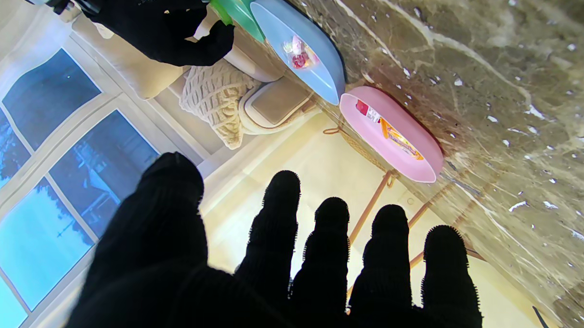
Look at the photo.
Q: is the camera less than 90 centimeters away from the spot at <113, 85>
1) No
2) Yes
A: 2
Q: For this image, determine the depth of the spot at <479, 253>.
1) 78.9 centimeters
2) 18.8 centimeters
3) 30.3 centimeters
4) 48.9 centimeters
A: 4
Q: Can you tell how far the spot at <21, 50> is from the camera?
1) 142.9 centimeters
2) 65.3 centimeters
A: 2
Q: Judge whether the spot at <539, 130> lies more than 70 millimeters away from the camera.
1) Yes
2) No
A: 1
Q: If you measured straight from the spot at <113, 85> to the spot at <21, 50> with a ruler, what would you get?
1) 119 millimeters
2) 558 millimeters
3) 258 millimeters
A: 3
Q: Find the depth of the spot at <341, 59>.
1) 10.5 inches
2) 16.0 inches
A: 1
